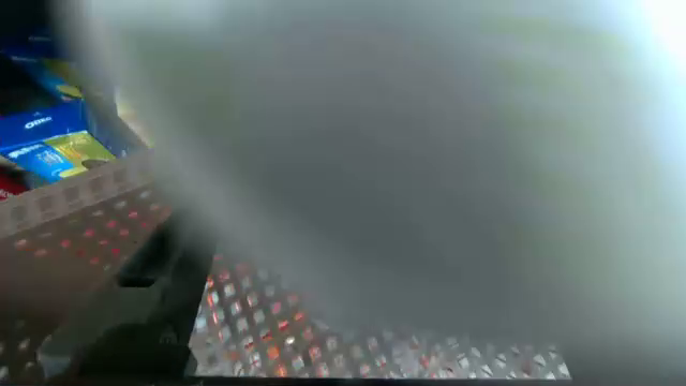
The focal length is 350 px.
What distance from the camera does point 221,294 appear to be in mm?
233

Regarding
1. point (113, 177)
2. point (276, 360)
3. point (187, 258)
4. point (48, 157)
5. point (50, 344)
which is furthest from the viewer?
point (48, 157)

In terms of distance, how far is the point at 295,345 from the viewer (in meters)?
0.230

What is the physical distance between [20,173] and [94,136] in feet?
0.316

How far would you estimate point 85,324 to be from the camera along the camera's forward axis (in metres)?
0.067

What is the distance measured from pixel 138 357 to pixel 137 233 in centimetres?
14.3

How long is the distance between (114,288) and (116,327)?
0.038 feet

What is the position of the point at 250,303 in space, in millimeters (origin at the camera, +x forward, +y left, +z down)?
(233, 60, 76)

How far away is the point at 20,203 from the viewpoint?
159 millimetres

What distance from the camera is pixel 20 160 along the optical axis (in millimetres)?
401

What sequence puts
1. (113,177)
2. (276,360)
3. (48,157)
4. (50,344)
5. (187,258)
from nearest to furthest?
(50,344), (187,258), (113,177), (276,360), (48,157)

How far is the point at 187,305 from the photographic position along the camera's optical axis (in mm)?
88

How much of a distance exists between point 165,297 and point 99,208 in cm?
12.3

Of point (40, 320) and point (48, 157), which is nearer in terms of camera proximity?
point (40, 320)

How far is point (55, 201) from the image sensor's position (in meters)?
0.163

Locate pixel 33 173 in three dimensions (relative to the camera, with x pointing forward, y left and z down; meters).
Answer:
(0.419, 0.365, -0.019)

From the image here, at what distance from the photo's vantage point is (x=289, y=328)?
0.765 ft

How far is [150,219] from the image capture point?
18.6 centimetres

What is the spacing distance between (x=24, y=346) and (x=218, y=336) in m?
0.094

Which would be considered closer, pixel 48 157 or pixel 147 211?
pixel 147 211

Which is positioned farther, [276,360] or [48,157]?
[48,157]

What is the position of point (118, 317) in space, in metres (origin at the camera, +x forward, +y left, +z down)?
(0.069, 0.044, 0.025)
